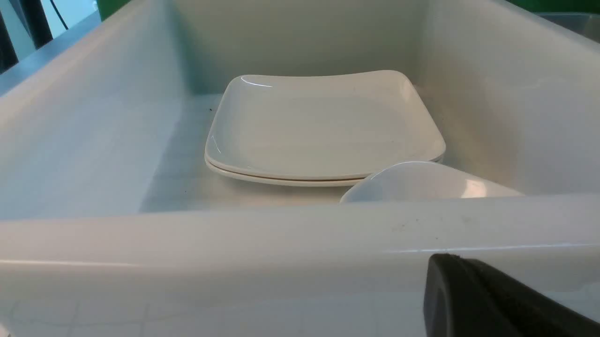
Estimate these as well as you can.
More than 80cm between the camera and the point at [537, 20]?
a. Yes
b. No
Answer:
b. No
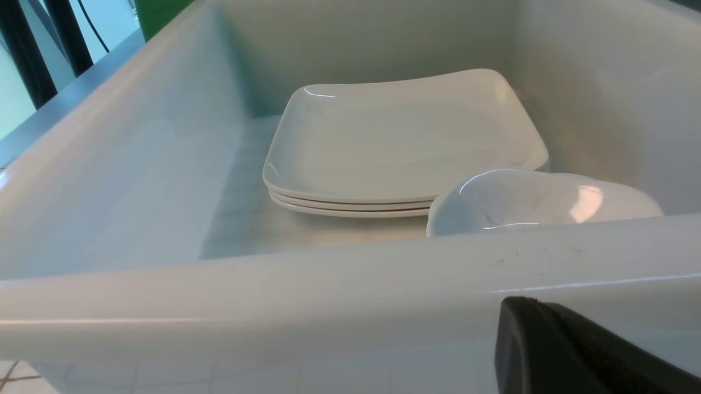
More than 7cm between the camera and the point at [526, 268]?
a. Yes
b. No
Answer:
a. Yes
